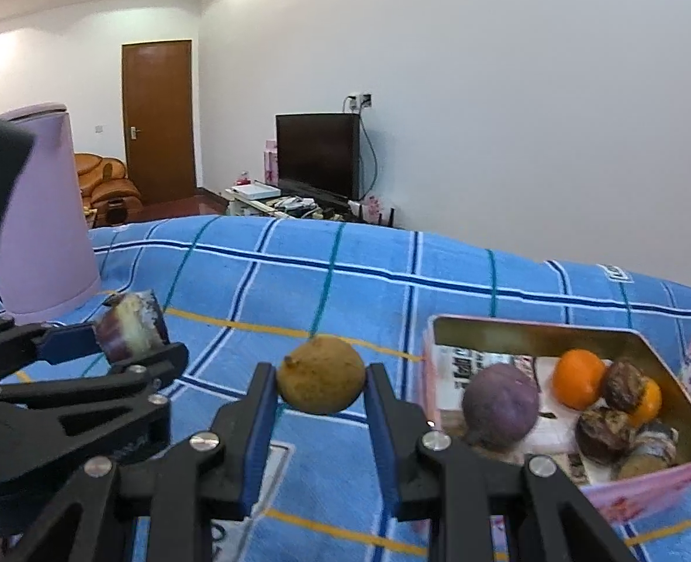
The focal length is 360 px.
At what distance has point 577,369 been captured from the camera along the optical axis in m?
0.212

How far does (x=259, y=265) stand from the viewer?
0.350m

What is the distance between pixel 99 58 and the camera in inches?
110.74

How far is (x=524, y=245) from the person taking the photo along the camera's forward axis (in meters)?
1.236

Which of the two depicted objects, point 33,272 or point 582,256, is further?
point 582,256

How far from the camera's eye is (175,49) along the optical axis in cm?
335.0

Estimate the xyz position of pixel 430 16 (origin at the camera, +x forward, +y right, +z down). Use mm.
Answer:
(1221, 396, -1146)

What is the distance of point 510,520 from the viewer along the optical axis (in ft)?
0.208

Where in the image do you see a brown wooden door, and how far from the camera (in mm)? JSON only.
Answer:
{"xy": [156, 117], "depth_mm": 3574}

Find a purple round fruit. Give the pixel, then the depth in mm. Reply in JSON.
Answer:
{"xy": [500, 401], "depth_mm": 178}

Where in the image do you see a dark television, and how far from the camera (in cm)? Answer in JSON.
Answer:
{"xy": [320, 155], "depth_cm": 188.8}

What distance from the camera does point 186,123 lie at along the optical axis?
3.828m

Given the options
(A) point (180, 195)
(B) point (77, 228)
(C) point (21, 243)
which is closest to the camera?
(C) point (21, 243)

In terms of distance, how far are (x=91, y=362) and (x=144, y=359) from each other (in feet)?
0.504

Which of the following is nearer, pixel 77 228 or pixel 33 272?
pixel 33 272

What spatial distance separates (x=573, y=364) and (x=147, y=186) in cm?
458.0

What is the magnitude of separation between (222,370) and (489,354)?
0.680 feet

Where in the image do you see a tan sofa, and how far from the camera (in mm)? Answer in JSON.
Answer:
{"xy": [105, 185], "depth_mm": 2884}

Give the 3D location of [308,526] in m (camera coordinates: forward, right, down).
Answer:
(0.144, -0.016, 0.119)

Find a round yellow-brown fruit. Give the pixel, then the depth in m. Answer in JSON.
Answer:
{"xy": [321, 375], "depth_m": 0.107}

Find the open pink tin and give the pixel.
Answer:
[672, 479]

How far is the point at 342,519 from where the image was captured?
15.0 cm

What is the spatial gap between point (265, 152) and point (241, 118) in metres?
0.793
